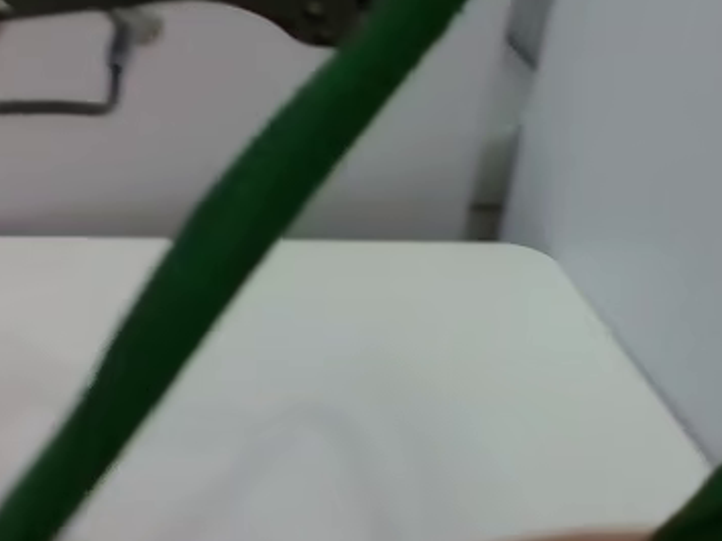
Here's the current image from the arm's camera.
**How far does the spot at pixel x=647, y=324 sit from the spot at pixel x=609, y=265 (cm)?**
Roughly 5.1 centimetres in a straight line.

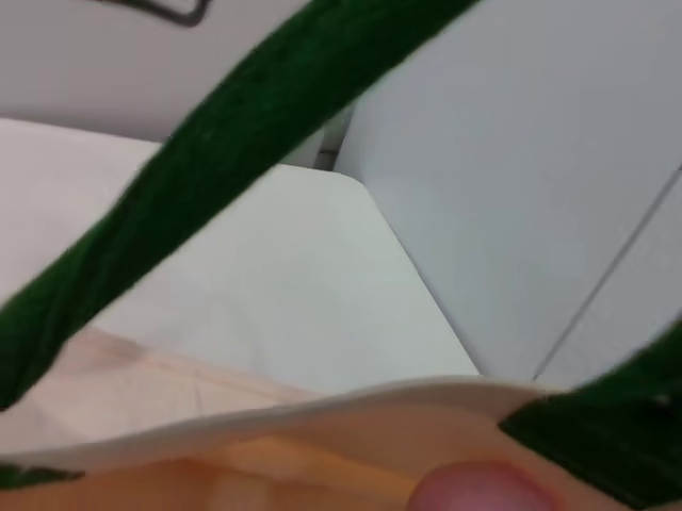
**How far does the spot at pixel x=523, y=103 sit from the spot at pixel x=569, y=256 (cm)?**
Roughly 12.4 centimetres in a straight line.

